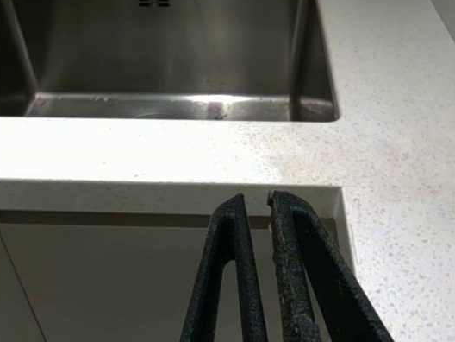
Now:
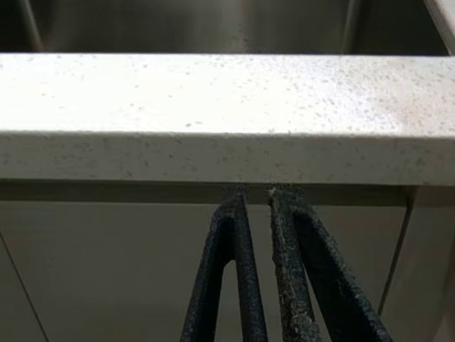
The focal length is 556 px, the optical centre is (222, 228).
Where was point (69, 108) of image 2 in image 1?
[55, 162]
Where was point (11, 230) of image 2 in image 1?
[14, 244]
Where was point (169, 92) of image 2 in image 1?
[125, 150]
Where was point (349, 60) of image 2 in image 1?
[255, 125]
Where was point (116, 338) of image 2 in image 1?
[93, 326]
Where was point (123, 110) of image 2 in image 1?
[92, 163]
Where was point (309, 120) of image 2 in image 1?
[219, 172]
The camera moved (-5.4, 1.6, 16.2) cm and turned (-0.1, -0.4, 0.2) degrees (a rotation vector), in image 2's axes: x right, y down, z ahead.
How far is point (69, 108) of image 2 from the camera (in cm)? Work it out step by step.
Same point in image 1: (55, 162)
Lens distortion: small
With the camera's turn undone = (55, 162) rotated by (0.1, 0.4, -0.2) degrees = (59, 162)
Parallax in y = 162 − 108 = 54 px
Pixels from centre = 162 − 228 = -66 px
Depth = (focal length × move down − pixels from centre × move ahead) ÷ parallax = (556 × 1.6 − (-66) × 16.2) ÷ 54 = (889.6 − (-1069.2)) ÷ 54 = 1958.8 ÷ 54 = 36.3 cm
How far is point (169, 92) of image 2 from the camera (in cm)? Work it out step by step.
Same point in image 1: (125, 150)
Lens distortion: small
With the camera's turn undone = (125, 150) rotated by (0.1, 0.4, -0.2) degrees = (129, 149)
Parallax in y = 149 − 92 = 57 px
Pixels from centre = 149 − 228 = -79 px
Depth = (focal length × move down − pixels from centre × move ahead) ÷ parallax = (556 × 1.6 − (-79) × 16.2) ÷ 57 = (889.6 − (-1279.8)) ÷ 57 = 2169.4 ÷ 57 = 38.1 cm
